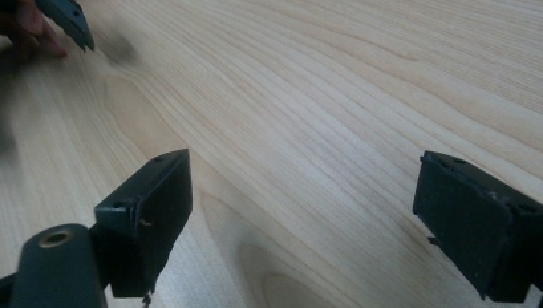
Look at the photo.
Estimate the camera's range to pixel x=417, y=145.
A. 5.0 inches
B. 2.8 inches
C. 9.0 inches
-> A. 5.0 inches
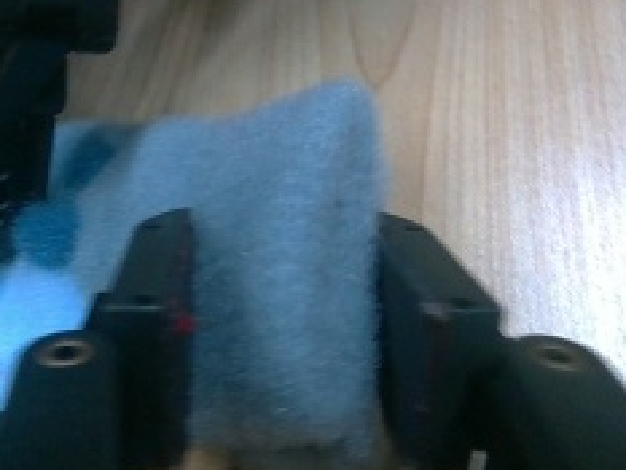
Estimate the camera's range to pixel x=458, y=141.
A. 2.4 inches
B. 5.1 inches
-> B. 5.1 inches
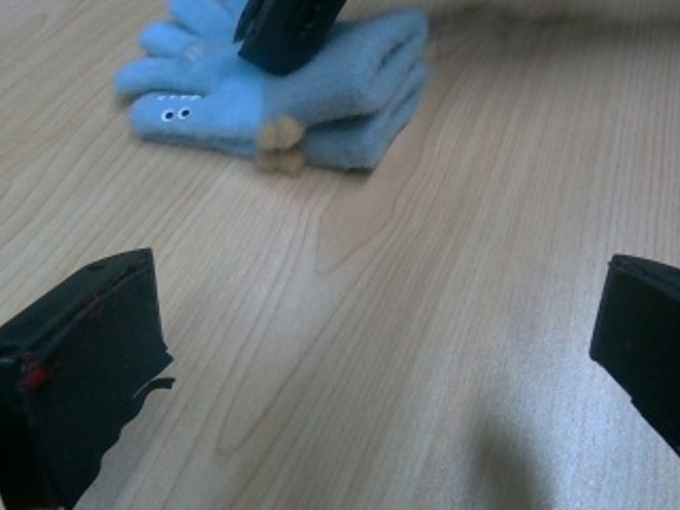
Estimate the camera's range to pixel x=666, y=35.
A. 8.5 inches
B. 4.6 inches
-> A. 8.5 inches
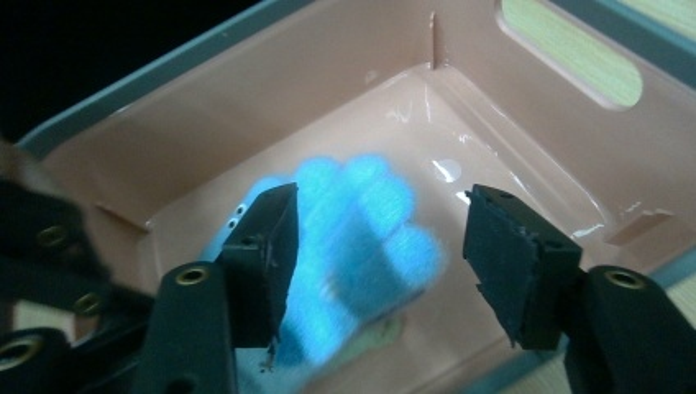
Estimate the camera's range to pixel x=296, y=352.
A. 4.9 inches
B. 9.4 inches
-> A. 4.9 inches
